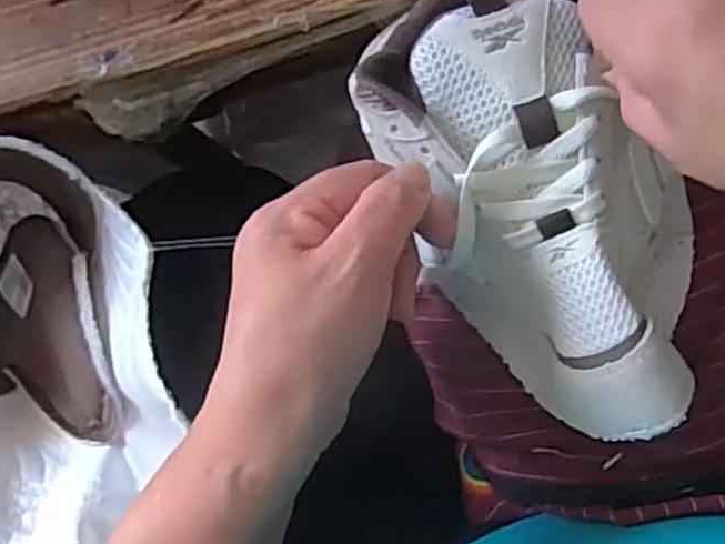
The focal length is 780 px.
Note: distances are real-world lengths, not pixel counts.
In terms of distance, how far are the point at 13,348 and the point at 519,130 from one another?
292 mm

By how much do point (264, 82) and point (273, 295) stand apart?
169 mm

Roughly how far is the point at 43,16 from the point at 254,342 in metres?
0.204

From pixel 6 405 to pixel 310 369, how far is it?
240 millimetres

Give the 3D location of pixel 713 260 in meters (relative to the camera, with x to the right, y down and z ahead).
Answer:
(0.157, -0.005, 0.326)

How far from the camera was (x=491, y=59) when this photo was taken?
0.317m

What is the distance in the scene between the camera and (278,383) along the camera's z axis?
27.6cm

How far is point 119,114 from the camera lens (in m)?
0.390

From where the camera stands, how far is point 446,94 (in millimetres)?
326

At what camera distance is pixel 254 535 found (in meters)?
0.286

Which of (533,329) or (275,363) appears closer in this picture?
(275,363)

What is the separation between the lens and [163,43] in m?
0.373

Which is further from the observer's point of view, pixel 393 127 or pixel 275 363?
pixel 393 127

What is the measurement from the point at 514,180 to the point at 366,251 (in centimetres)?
7.8

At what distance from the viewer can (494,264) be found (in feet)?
1.112

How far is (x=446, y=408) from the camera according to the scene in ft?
1.290

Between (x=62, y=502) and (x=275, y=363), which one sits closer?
(x=275, y=363)

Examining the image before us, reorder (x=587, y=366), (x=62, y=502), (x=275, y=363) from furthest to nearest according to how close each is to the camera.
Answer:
(x=62, y=502), (x=587, y=366), (x=275, y=363)

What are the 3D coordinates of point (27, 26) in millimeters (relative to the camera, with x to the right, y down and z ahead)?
(-147, -113, 388)

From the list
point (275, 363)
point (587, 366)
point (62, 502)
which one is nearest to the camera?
point (275, 363)

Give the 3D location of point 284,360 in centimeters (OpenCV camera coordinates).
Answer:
(-2.4, 2.9, 27.7)

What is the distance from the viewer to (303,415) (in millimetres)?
277

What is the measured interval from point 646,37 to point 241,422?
0.185 metres
